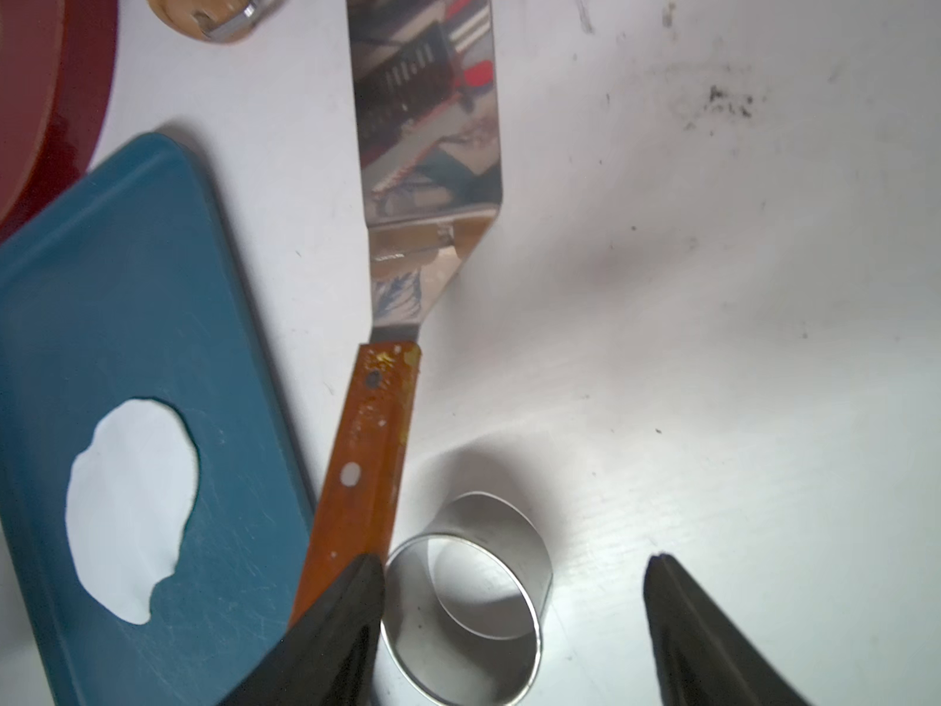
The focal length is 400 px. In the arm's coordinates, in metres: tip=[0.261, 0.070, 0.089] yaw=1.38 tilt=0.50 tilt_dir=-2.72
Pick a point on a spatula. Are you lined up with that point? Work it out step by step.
Spatula: at (429, 152)
Where the gripper would land: (571, 463)
Gap right in the picture ~ -0.066 m
Gap up in the picture ~ 0.128 m
Picture right, in the arm's axes = (cos(yaw), sin(yaw)) = (cos(1.38), sin(1.38)) = (0.190, 0.982)
Picture up, in the arm's axes = (-sin(yaw), cos(yaw)) = (-0.982, 0.190)
Move = gap right * picture right + gap up * picture up = -0.066 * (0.190, 0.982) + 0.128 * (-0.982, 0.190) = (-0.138, -0.040) m
Goal = tip + move = (0.261, 0.070) + (-0.138, -0.040) = (0.123, 0.030) m
Distance to move = sqrt((-0.138)**2 + (-0.040)**2) = 0.144 m
Lined up (within 0.02 m)? 0.144 >= 0.02, so no
